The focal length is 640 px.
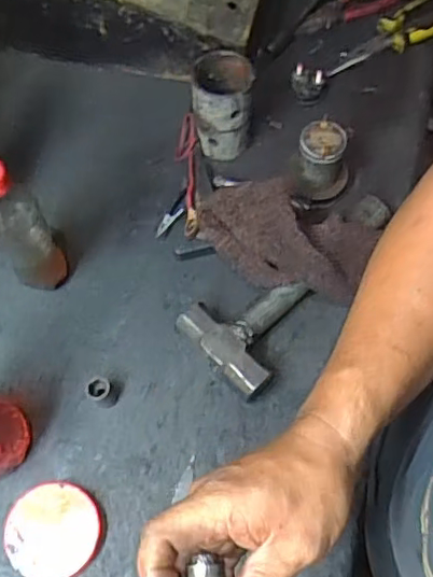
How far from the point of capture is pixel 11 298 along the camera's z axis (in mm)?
725

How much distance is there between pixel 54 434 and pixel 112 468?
0.072 meters

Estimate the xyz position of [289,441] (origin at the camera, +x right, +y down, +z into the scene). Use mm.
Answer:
(46, 97, 396)

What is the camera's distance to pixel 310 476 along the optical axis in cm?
37.4

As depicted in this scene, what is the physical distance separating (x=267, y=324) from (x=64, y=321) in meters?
0.223

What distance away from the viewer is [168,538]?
0.351 meters

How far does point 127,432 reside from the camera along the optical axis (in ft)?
2.130

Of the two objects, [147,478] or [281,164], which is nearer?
[147,478]

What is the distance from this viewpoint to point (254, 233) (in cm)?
66.6

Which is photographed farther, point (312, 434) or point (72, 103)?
point (72, 103)

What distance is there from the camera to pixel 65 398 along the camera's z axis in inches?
26.17

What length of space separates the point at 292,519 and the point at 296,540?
0.013 meters

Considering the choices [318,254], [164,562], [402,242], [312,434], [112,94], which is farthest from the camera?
[112,94]

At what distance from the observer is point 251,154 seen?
78.4 cm

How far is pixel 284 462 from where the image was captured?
379 millimetres

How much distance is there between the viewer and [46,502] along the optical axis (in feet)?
1.954

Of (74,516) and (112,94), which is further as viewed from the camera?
(112,94)

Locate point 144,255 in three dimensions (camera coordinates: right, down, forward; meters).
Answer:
(-0.082, -0.036, 0.742)

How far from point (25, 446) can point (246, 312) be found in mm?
263

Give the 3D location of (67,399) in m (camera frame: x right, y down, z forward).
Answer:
(-0.155, 0.117, 0.664)

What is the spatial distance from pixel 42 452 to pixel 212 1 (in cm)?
55.7

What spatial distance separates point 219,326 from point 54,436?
203mm

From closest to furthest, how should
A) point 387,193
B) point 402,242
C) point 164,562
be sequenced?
point 164,562, point 402,242, point 387,193
